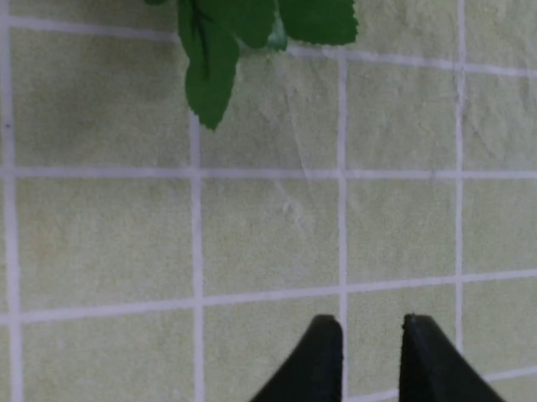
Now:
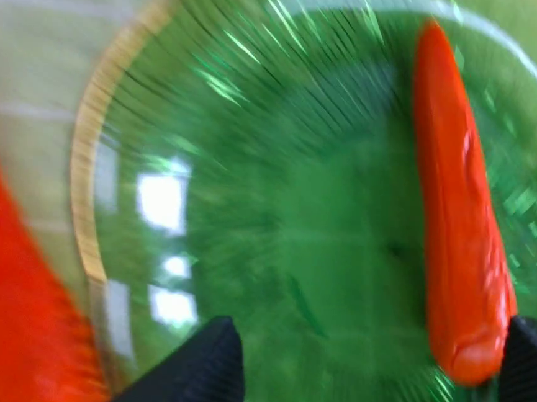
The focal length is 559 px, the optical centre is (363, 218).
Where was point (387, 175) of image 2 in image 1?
out of view
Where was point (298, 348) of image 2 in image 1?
out of view
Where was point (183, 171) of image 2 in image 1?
out of view
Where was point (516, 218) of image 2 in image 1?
out of view
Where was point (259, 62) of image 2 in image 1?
out of view
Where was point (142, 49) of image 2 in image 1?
out of view
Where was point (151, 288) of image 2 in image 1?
out of view
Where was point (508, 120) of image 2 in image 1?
out of view
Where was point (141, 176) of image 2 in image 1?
out of view
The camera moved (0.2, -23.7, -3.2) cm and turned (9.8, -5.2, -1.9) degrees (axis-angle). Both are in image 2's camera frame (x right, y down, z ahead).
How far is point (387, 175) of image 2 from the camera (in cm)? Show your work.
Same point in image 1: out of view, so can't triangulate
Estimated depth ~ 24.9 cm
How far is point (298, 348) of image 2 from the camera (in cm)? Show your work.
Same point in image 1: out of view, so can't triangulate
Estimated depth ~ 23.1 cm
